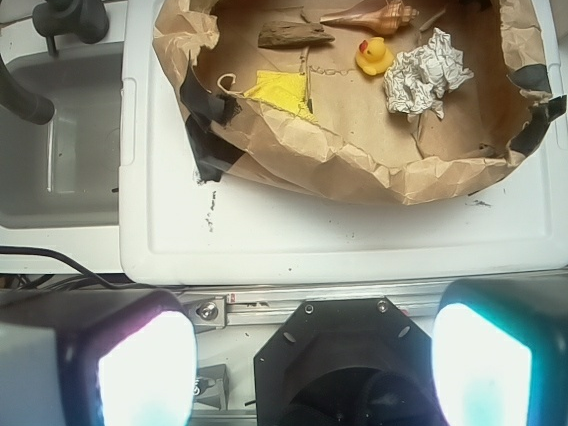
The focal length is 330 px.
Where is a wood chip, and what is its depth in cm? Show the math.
Position in the image: (292, 35)
Endpoints: (258, 35), (331, 35)
Apparent size = 331 - 258 = 73 px
Physical size: about 6.6 cm
Distance = focal length * physical size / apparent size = 330 * 6.6 / 73 = 29.8 cm
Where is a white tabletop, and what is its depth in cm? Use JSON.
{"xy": [331, 229], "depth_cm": 28.9}
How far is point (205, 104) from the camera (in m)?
0.189
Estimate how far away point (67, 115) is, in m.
0.324
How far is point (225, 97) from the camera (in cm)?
18.9
